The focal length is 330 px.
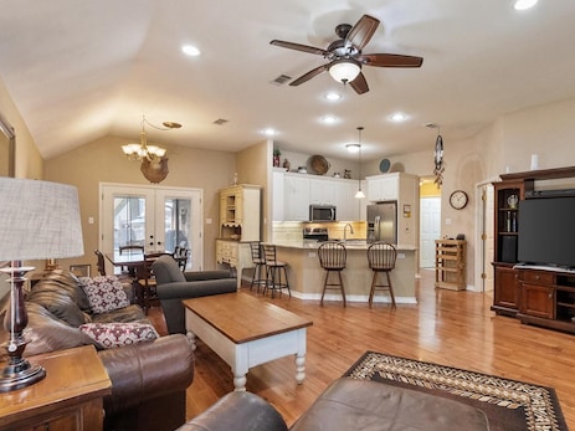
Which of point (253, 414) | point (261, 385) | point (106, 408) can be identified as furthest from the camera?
point (261, 385)

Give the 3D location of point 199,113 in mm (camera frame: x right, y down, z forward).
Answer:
(-1299, -1543, 5295)

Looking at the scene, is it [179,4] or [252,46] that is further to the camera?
[252,46]

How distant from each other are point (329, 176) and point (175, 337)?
249 inches

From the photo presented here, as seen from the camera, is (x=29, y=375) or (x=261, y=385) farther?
(x=261, y=385)

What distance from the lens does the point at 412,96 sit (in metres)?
4.20

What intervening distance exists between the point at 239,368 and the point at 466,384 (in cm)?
178

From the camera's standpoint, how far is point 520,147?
14.6ft

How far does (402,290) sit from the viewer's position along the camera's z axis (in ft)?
16.4

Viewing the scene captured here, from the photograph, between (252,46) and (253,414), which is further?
(252,46)

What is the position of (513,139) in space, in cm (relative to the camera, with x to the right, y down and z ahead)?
(336, -112, 456)

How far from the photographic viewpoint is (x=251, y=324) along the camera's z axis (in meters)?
2.61

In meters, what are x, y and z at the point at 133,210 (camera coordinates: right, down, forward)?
(-3.03, -0.08, 7.07)

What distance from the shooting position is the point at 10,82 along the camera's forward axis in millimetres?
2859

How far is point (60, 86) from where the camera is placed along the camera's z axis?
3.34m

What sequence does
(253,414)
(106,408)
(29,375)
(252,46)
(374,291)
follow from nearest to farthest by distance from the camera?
1. (253,414)
2. (29,375)
3. (106,408)
4. (252,46)
5. (374,291)

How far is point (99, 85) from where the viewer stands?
3.84 metres

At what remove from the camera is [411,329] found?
3.77 meters

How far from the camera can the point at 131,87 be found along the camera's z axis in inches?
173

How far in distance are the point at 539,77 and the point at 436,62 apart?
1310mm

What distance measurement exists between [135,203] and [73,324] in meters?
5.10

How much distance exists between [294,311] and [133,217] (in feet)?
13.6

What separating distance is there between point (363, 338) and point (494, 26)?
10.6ft
